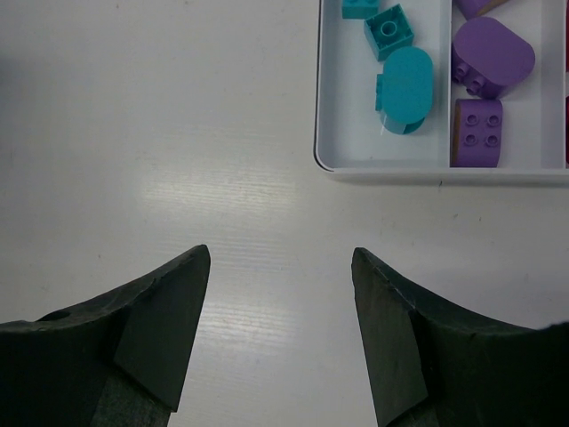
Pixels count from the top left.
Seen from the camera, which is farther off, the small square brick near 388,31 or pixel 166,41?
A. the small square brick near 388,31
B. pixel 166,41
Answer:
B.
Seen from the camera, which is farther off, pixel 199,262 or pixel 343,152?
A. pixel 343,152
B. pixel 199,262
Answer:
A.
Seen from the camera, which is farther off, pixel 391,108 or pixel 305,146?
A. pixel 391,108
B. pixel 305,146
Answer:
B.
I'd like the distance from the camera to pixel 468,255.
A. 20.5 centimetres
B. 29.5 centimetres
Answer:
B.
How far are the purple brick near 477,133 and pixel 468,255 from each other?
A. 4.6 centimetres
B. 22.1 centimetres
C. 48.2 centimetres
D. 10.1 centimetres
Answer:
D.
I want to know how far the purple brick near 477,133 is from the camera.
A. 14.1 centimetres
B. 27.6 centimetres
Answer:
B.
